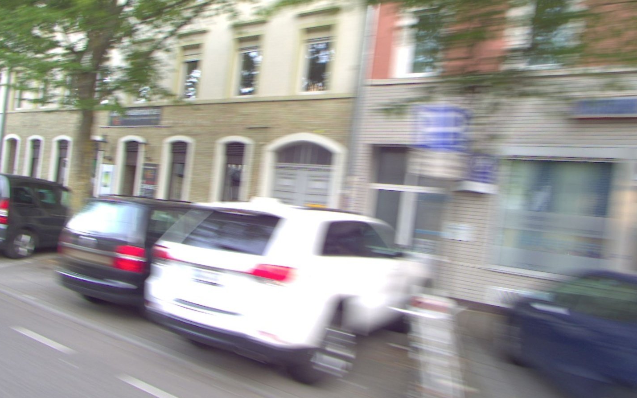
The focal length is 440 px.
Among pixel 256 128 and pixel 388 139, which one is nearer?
pixel 388 139

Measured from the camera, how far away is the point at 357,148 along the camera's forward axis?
11.3m

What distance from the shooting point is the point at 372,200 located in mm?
11512

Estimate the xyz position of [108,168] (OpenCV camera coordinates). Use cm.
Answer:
(-798, -110, 1665)

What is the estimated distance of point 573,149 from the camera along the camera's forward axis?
8940mm

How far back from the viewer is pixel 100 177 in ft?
55.3

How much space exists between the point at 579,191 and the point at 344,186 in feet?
16.9

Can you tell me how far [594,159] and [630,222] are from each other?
4.31 feet

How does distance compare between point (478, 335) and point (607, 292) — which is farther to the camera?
point (478, 335)

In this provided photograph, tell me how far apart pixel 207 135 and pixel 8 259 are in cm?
656

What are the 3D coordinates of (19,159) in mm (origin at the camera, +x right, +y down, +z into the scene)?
(-13778, -1760, 20177)

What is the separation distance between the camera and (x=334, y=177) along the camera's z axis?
11626 millimetres

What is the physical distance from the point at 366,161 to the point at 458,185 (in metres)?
6.30

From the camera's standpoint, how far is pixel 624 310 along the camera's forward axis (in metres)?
3.97

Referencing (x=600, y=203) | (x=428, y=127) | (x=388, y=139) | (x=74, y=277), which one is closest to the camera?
(x=428, y=127)

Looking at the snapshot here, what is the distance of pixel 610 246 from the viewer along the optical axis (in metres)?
8.48

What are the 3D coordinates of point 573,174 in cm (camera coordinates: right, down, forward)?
(514, -45, 902)

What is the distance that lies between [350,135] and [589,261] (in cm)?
591

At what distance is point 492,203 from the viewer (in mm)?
9565

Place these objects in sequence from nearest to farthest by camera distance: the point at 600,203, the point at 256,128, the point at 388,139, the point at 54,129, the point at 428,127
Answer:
the point at 428,127, the point at 600,203, the point at 388,139, the point at 256,128, the point at 54,129

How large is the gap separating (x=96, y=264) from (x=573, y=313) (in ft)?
18.4

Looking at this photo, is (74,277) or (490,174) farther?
(490,174)

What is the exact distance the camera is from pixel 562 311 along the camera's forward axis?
459 cm
